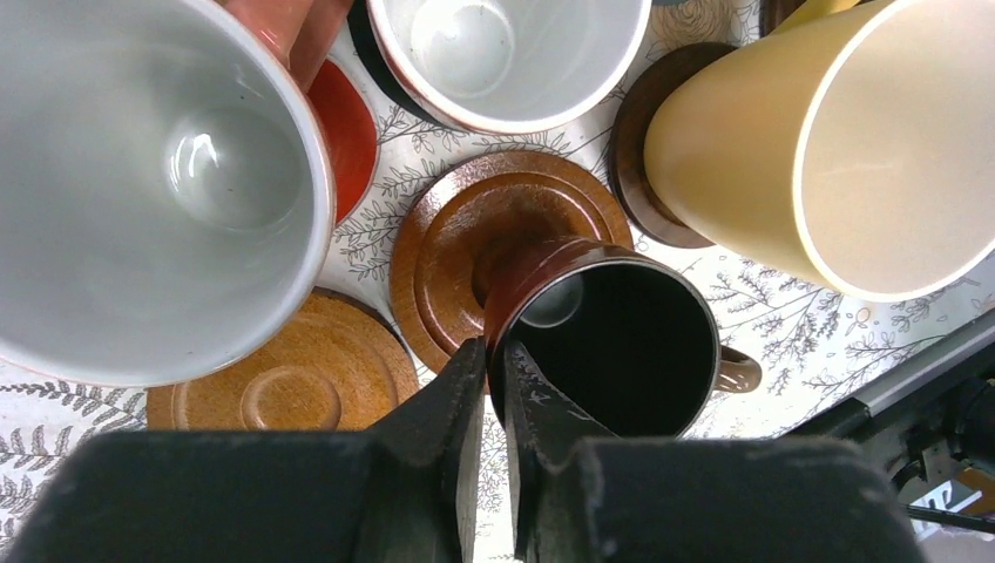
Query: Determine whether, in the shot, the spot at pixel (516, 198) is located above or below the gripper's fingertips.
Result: In the shot, the spot at pixel (516, 198) is above the gripper's fingertips.
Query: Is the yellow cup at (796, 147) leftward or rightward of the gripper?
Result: Right!
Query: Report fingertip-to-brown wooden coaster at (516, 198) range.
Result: Around 8.4 cm, I'd say.
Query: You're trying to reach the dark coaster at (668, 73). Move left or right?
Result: From what I can see, right.
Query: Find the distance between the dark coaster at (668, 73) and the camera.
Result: The dark coaster at (668, 73) sits about 21.5 cm away.
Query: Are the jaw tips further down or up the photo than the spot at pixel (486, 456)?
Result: In the photo, the jaw tips appear further up.
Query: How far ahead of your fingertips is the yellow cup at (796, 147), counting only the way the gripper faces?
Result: Around 2.3 cm to go.
